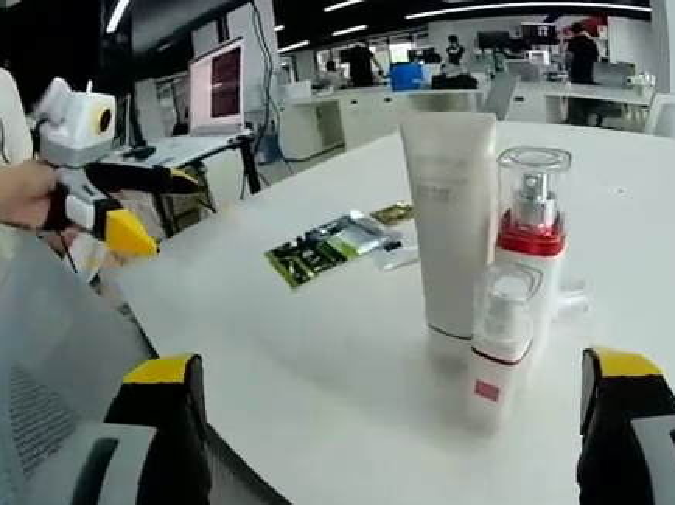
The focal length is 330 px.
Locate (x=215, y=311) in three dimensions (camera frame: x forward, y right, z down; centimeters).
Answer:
(37.0, -14.6, 7.2)

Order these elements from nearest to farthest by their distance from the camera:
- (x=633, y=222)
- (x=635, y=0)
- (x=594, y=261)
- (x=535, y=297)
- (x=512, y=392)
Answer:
1. (x=535, y=297)
2. (x=512, y=392)
3. (x=594, y=261)
4. (x=633, y=222)
5. (x=635, y=0)

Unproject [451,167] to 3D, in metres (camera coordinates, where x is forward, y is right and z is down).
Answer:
(0.170, 0.063, -0.047)

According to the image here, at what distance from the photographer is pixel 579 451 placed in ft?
0.46

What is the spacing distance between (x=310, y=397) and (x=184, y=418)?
18.4 centimetres

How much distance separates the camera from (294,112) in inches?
139.30

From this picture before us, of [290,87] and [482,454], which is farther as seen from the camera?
[290,87]

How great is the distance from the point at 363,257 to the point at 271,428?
242mm

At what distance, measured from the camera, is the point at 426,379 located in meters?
0.23

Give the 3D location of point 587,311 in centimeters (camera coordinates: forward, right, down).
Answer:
(23.6, 22.4, 6.3)

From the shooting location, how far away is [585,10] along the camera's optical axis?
3.15 metres

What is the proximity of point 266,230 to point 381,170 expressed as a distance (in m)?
0.31

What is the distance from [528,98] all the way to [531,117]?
0.454 ft

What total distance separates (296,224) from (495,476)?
460mm

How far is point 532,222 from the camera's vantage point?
0.15m

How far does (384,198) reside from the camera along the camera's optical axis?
567 mm

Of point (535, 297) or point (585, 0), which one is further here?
point (585, 0)

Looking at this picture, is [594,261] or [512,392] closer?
[512,392]

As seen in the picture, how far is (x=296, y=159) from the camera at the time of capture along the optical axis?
384.1 cm

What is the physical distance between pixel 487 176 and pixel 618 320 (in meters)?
0.21

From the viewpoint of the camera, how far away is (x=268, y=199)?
26.71 inches

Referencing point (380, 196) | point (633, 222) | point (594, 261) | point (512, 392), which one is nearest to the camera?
point (512, 392)

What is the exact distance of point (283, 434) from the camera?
0.22 m
